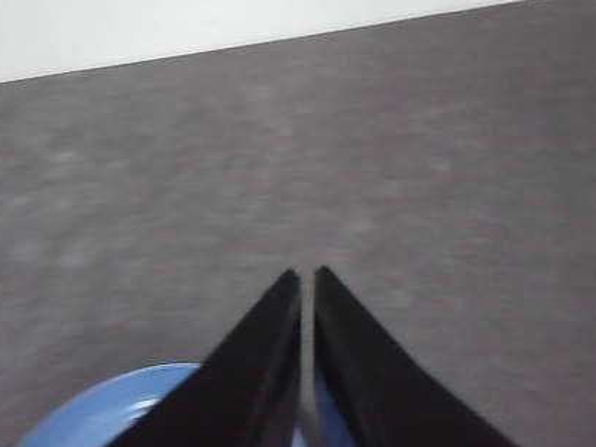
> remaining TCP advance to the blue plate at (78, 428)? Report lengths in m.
About 0.209 m.
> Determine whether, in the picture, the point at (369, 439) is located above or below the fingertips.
Below.
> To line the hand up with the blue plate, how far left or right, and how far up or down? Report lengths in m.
Left: 0.140 m, down: 0.246 m.
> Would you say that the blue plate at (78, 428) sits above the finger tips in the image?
No.
